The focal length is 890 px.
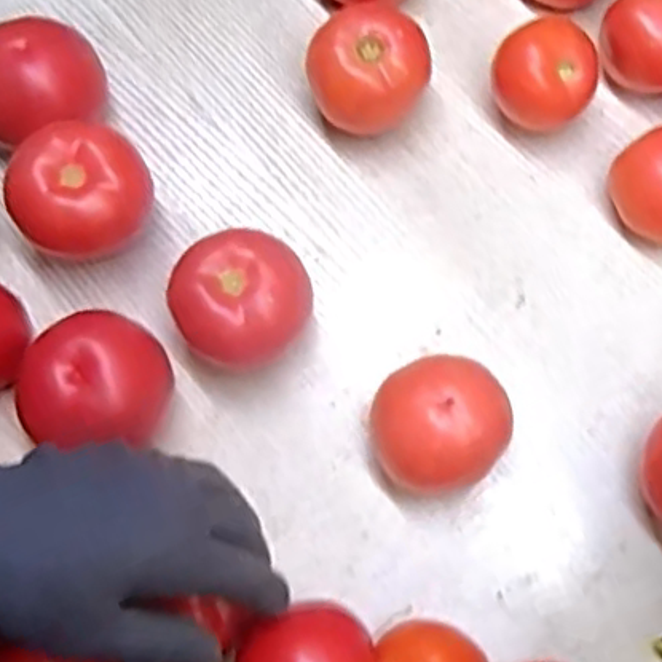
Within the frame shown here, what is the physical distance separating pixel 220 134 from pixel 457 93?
145mm

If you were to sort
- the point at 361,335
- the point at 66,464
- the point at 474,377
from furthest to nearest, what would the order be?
the point at 361,335 → the point at 474,377 → the point at 66,464

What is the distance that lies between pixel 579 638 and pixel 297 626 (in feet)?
0.50

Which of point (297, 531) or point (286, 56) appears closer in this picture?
point (297, 531)

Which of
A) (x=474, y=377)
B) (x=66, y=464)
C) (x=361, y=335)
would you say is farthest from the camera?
(x=361, y=335)

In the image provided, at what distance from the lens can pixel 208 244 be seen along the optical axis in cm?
46.1

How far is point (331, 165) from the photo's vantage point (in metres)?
0.53

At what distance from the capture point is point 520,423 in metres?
0.48

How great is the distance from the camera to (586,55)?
485 millimetres

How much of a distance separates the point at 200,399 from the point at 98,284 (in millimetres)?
90

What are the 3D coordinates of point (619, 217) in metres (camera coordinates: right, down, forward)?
(0.166, -0.065, 0.500)

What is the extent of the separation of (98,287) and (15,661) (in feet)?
0.66

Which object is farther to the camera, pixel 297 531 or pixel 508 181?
pixel 508 181

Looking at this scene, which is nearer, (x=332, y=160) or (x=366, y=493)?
(x=366, y=493)

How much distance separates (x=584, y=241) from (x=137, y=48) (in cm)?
30.0

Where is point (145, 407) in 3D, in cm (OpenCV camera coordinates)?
(-9.3, 3.8, 45.2)

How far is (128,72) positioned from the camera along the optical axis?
553 mm

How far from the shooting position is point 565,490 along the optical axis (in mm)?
470

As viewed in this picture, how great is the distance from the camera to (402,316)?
502 mm

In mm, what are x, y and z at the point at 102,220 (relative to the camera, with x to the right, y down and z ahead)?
(-120, -58, 474)

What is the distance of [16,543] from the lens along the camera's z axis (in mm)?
328

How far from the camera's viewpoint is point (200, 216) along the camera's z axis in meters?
0.53

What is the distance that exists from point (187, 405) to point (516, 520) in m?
0.19
